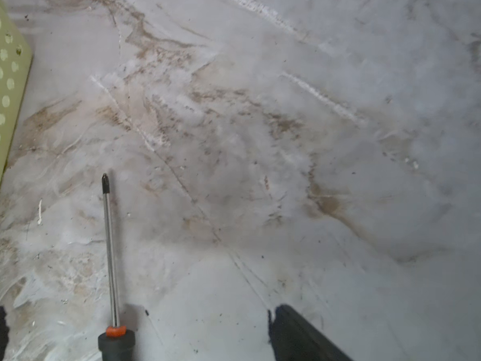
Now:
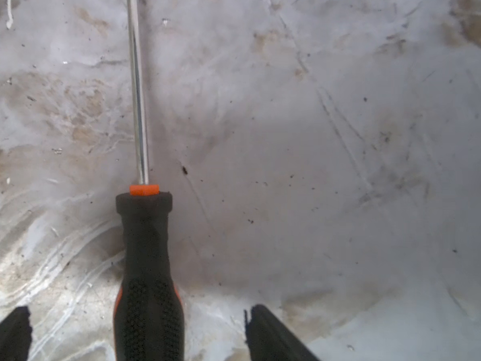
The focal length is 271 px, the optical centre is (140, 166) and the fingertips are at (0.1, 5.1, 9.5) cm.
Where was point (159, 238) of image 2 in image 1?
out of view
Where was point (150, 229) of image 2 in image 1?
out of view
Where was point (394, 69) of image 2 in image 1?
[278, 235]
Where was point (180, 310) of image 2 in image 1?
out of view
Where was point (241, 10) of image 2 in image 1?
[174, 204]
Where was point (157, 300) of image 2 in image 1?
out of view
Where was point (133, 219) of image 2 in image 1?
[108, 354]
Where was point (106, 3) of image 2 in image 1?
[94, 206]
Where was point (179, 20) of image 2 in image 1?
[137, 213]
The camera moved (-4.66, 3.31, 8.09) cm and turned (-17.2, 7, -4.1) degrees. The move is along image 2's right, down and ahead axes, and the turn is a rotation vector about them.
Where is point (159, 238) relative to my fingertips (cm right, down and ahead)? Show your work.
In image 1: out of view, so can't triangulate
Depth by eye ≈ 11.3 cm
Right of the camera ≈ 0.8 cm
Down from the camera ≈ 2.8 cm
Offset = (right, down, depth) - fingertips = (0.8, 2.8, 11.3) - (0.1, 5.1, 9.5) = (0.7, -2.3, 1.8) cm
Between the fingers? no
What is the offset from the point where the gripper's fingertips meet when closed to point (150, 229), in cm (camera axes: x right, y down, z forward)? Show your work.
In image 1: out of view, so can't triangulate
Depth by eye ≈ 11.2 cm
Right of the camera ≈ 0.4 cm
Down from the camera ≈ 2.4 cm
Offset = (right, down, depth) - fingertips = (0.4, 2.4, 11.2) - (0.1, 5.1, 9.5) = (0.3, -2.7, 1.7) cm
Between the fingers? no
